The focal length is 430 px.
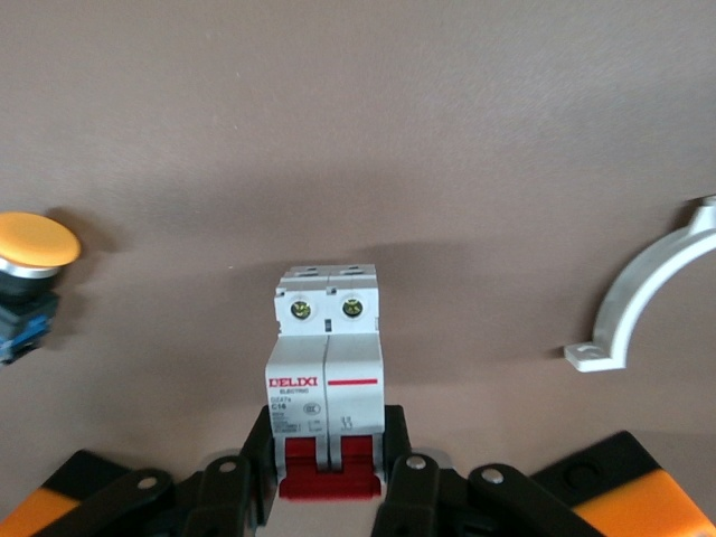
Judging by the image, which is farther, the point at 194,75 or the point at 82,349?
the point at 82,349

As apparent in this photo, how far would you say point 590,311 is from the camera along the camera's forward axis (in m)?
0.222

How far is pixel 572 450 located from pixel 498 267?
0.118 m

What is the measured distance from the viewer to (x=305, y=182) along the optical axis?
0.213 m

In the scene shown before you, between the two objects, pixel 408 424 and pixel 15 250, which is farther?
pixel 408 424

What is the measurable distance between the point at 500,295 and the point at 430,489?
137 millimetres

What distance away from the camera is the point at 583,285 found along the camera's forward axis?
0.718 feet

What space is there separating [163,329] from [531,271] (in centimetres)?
19.9

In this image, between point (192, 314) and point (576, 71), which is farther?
point (192, 314)

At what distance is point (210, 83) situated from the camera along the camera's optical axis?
20.3 centimetres

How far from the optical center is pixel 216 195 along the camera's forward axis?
21.8 cm

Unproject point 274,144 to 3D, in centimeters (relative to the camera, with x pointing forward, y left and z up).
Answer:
(20.9, 4.2, 6.1)

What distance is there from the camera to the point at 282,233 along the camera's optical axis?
22.1 centimetres

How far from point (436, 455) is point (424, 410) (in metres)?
0.031

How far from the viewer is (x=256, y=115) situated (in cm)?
20.6

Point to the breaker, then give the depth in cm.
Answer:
[328,369], 13.6 cm

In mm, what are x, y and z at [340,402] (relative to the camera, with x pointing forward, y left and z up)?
(136, 6, -41)

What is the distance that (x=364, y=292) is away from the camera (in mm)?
153
